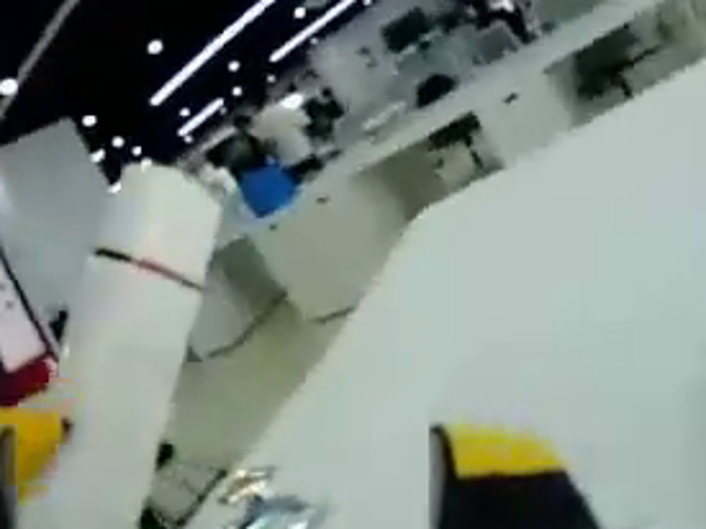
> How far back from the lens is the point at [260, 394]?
The camera is 2.85 meters from the point at [260, 394].
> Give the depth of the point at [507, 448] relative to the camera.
Somewhere near 0.11 meters.
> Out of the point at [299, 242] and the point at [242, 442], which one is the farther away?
the point at [299, 242]
